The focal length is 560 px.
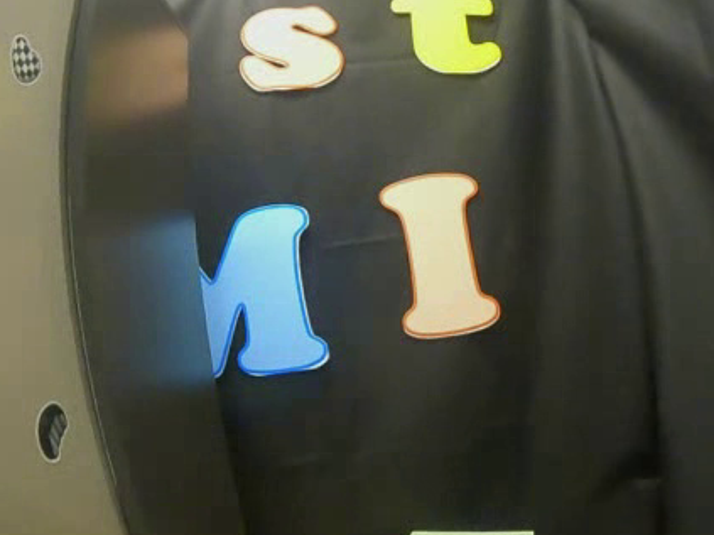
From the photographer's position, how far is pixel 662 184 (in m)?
0.723

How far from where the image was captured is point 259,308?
860 millimetres

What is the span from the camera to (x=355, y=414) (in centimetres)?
84.0

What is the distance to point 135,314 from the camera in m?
0.464

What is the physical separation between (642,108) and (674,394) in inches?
20.41

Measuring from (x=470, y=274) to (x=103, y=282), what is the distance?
23.24 inches

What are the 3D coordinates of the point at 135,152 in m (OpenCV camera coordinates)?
(-0.221, -0.140, 0.508)

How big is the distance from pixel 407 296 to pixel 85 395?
1.886 ft

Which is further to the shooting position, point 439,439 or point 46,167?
point 439,439

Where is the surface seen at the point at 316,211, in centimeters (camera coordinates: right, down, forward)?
(-6.6, -10.5, 88.4)

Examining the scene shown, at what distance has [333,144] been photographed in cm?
90.4

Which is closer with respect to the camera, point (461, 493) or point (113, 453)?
point (113, 453)

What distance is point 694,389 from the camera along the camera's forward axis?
0.673 m

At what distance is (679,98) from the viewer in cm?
69.7

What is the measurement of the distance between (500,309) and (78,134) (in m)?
0.674

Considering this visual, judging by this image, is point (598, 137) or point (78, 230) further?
point (598, 137)

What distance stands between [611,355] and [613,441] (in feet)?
0.529

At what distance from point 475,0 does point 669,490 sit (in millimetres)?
1069

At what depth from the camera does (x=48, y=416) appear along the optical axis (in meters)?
0.312

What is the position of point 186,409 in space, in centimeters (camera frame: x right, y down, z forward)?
(-19.1, 17.1, 55.5)

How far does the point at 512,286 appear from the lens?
0.842 metres
